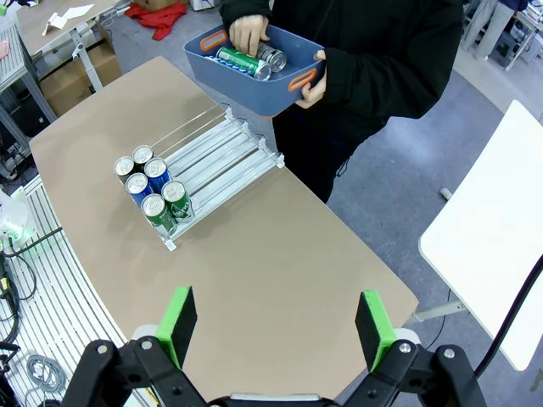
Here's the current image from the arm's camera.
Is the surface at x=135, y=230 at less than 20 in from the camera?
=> no
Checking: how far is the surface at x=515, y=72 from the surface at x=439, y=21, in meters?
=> 3.998 m
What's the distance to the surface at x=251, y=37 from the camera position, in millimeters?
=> 592 mm
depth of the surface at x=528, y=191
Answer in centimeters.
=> 87.1 cm
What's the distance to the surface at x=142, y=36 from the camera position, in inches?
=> 92.2 in
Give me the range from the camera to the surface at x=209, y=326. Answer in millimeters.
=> 646 mm
